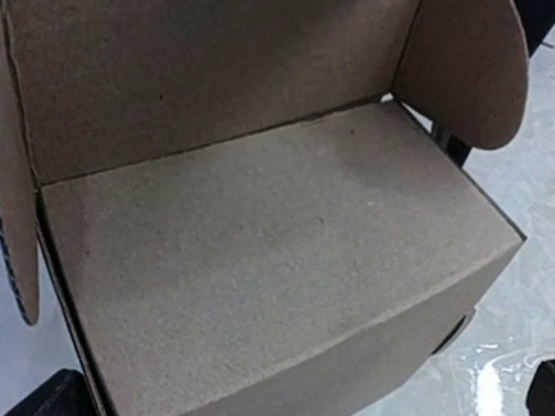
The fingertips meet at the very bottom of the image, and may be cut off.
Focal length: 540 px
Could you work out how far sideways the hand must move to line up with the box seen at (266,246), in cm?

0.9 cm left

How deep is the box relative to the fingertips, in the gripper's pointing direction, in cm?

Around 3.0 cm

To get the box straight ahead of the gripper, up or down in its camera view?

Up

